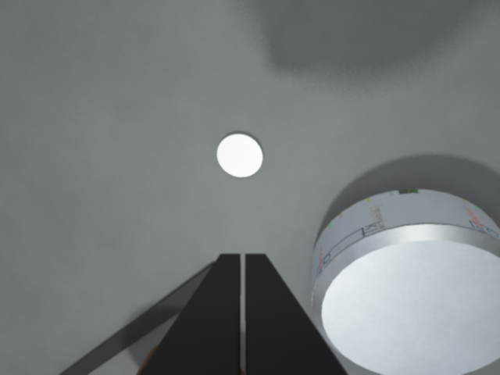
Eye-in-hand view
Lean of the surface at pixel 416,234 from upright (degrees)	45°
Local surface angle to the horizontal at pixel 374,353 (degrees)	0°
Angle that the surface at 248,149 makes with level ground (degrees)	0°
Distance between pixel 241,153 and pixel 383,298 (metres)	0.083 m
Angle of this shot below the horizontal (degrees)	60°
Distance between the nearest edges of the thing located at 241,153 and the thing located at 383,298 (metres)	0.041 m
